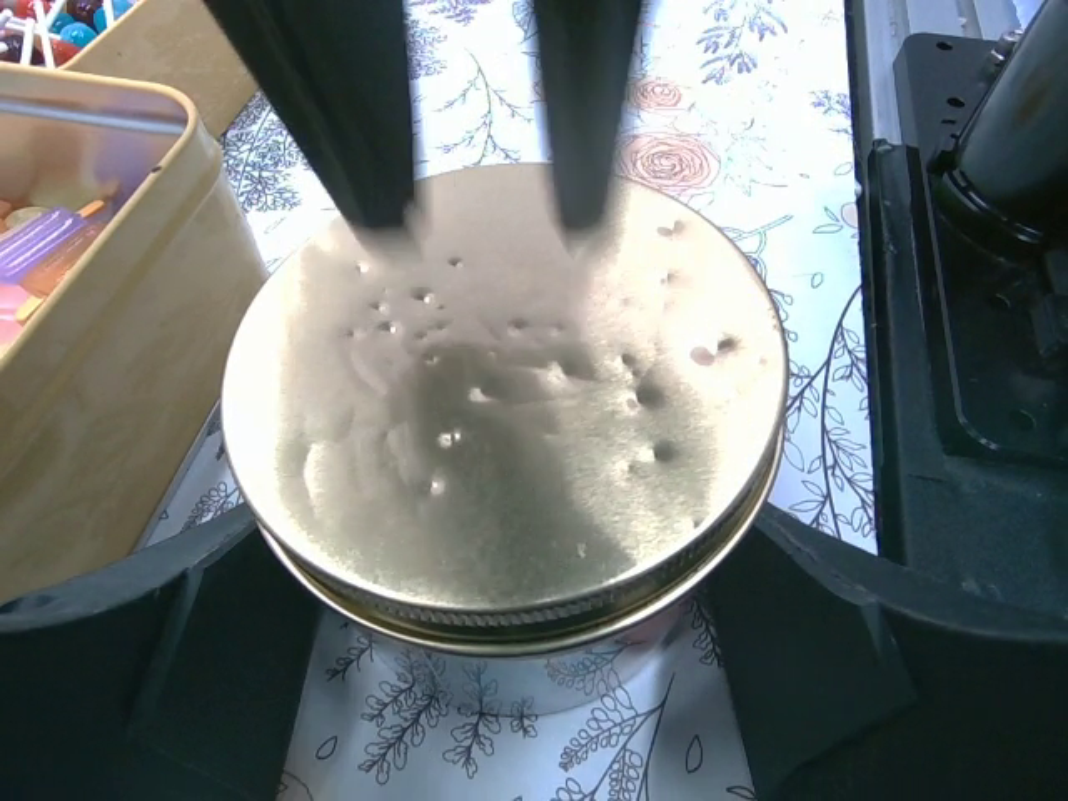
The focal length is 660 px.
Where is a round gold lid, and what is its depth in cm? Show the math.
Position in the image: (506, 426)
Endpoints: (226, 435), (785, 357)
Apparent size = √((785 − 226)² + (435 − 357)²) = 564 px
True size ≈ 7.6 cm
Depth = focal length × true size ÷ apparent size = 660 × 7.6 ÷ 564 = 8.9 cm
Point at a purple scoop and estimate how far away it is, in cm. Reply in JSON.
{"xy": [35, 241], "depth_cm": 17.5}
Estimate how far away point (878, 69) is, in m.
0.263
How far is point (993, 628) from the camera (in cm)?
6.2
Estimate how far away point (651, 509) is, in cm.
7.8
